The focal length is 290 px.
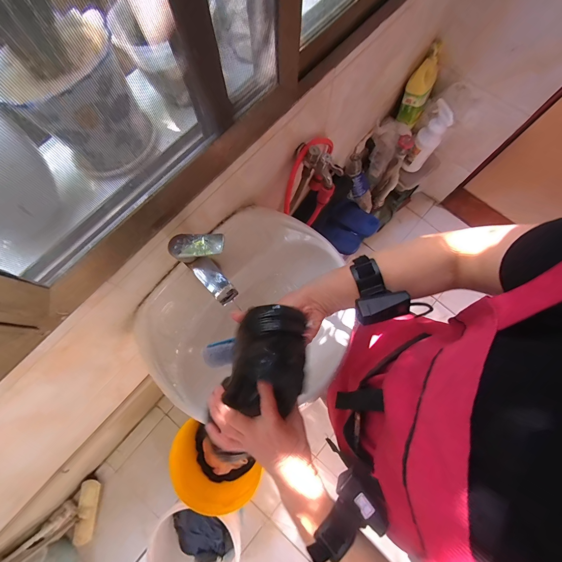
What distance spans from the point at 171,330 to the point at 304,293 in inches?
13.21

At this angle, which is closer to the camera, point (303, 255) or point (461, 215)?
point (303, 255)

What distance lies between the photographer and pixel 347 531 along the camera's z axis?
0.34 m

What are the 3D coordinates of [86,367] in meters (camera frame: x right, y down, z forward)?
(-0.425, 0.189, 0.630)

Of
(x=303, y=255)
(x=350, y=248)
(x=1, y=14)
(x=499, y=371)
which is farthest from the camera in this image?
(x=350, y=248)

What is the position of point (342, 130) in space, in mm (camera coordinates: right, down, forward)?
(236, -575, 1103)

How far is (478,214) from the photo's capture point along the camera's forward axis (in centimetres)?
141.3

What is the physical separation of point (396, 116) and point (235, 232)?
839mm

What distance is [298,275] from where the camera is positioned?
67.8cm

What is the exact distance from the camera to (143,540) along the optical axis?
3.755ft

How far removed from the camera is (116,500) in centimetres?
117.0

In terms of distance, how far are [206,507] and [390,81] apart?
56.94 inches

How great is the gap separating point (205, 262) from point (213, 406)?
23.7cm

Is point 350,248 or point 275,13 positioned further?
point 350,248

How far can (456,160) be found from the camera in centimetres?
121.2

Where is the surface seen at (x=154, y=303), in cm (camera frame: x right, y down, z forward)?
(-26.0, 4.6, 59.3)

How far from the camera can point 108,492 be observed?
1174 millimetres

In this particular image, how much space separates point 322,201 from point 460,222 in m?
1.06

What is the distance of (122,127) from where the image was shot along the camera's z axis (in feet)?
1.40

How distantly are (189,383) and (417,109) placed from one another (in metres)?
1.15

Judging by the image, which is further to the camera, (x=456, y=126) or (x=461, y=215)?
(x=461, y=215)

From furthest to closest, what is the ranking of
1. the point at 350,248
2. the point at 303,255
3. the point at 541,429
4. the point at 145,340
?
the point at 350,248, the point at 303,255, the point at 145,340, the point at 541,429

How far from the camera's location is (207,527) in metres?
0.98
